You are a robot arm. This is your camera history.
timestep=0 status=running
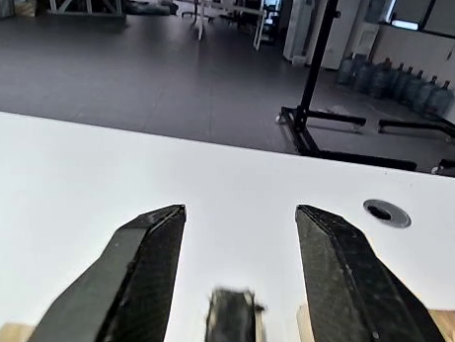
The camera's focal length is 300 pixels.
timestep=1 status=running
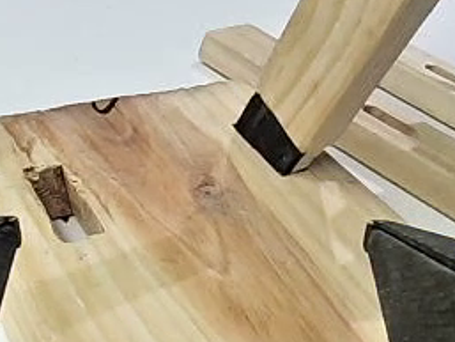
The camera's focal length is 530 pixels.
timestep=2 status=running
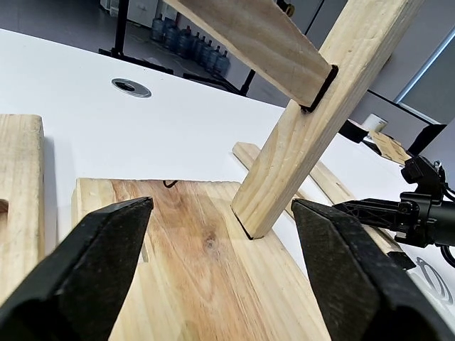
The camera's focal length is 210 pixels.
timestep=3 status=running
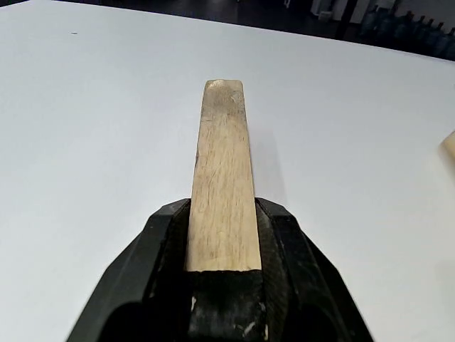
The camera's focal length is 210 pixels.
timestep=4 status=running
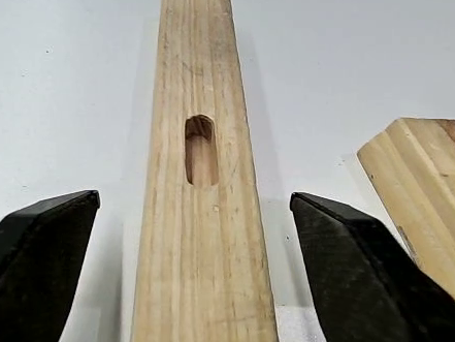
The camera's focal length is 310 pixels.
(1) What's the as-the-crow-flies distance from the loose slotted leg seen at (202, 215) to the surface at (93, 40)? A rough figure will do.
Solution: 5 inches.
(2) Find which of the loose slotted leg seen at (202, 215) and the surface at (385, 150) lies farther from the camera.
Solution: The surface at (385, 150).
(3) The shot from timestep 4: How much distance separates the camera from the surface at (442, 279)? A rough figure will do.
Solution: 5 inches.
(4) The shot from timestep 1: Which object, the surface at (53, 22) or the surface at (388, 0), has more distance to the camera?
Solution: The surface at (53, 22).
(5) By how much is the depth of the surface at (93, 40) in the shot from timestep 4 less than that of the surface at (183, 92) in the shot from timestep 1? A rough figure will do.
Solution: 3 inches.
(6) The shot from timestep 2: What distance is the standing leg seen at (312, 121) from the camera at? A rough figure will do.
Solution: 6 inches.
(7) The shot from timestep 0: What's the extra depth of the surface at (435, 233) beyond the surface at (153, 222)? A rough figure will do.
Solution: 10 inches.
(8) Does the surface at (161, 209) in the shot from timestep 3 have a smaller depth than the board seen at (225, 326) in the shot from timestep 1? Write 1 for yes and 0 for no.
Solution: 1
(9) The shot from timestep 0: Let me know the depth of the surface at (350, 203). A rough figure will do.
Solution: 15 inches.
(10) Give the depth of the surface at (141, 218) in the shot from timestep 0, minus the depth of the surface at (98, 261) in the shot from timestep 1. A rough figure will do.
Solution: -3 inches.
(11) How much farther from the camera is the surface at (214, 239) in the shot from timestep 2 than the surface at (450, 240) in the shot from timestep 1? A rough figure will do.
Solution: 3 inches.
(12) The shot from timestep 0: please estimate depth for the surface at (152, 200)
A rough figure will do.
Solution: 13 inches.
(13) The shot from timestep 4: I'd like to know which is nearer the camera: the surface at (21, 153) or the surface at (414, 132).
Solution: The surface at (21, 153).
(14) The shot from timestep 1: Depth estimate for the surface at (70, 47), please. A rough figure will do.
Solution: 12 inches.
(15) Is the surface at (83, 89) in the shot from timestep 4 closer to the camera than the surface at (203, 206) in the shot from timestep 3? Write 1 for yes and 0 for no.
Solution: 0
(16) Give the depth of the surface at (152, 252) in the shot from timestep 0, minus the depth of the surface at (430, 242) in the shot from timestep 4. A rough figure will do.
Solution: -2 inches.
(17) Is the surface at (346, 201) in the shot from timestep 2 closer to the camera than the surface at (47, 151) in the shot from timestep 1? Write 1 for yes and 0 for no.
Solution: 0
